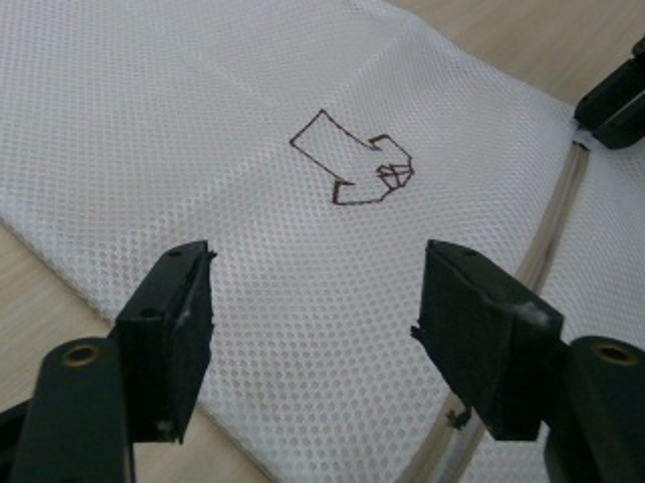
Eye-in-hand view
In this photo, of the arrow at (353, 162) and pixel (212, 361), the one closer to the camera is pixel (212, 361).
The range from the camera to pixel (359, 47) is thirty centimetres.
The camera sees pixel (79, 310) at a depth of sixteen centimetres.
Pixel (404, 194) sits twenty-three centimetres from the camera.
